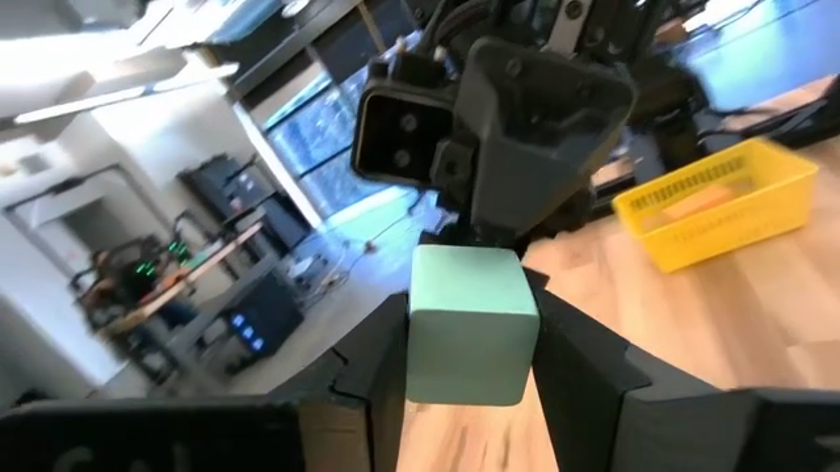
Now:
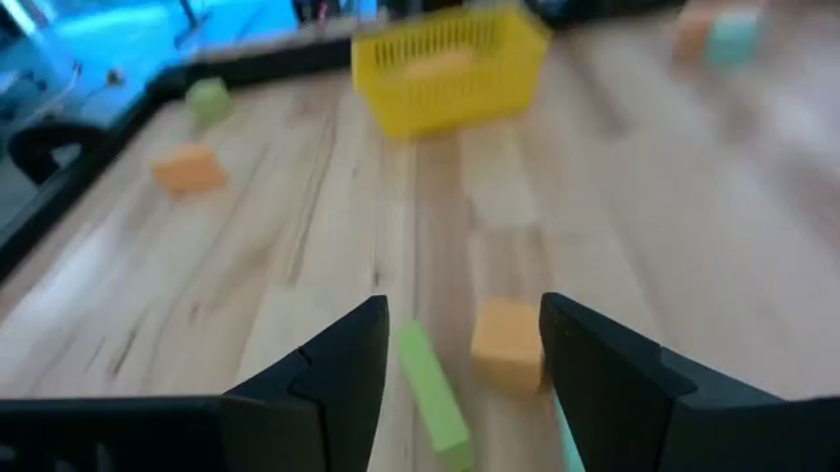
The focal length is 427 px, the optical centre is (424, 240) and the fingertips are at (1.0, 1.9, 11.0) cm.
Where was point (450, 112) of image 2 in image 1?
[724, 240]
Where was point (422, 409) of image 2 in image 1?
out of view
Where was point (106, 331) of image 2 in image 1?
[486, 438]
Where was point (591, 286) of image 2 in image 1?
out of view
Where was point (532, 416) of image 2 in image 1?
out of view
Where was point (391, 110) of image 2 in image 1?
[663, 247]
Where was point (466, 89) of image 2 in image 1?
[736, 218]
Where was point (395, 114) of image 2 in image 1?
[668, 249]
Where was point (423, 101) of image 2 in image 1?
[693, 235]
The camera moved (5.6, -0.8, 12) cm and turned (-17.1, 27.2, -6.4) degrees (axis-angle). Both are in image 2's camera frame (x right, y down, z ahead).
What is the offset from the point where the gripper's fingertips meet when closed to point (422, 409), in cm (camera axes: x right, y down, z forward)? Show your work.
Match in image 1: out of view, so can't triangulate
Estimated depth ~ 16.7 cm
Right of the camera = (x - centre x) * depth / focal length = (422 - 424) * 16.7 / 427 = -0.1 cm
Down from the camera = (y - centre y) * depth / focal length = (409 - 240) * 16.7 / 427 = 6.6 cm
Offset = (right, down, depth) - fingertips = (-0.1, 6.6, 16.7) - (1.0, 1.9, 11.0) = (-1.1, 4.7, 5.7) cm
Between the fingers? no
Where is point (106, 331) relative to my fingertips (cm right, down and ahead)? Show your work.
Match in image 1: (486, 438)
Lens distortion: small
Corrected for the turn = (486, 438) rotated by (17.1, -27.2, 6.4) degrees = (265, 297)
Parallax in x = 265 - 106 = 159 px
Pixels from centre = 265 - 424 = -159 px
Depth = (focal length * move right - pixels from centre * move ahead) / parallax = (427 * 5.6 - (-159) * 12) / 159 = (2391.2 - (-1908)) / 159 = 4299.2 / 159 = 27.0 cm
Right of the camera ~ -20.4 cm
Down from the camera ~ 5.8 cm
Offset = (right, down, depth) - fingertips = (-20.4, 5.8, 27.0) - (1.0, 1.9, 11.0) = (-21.4, 3.9, 16.0) cm
Between the fingers? no
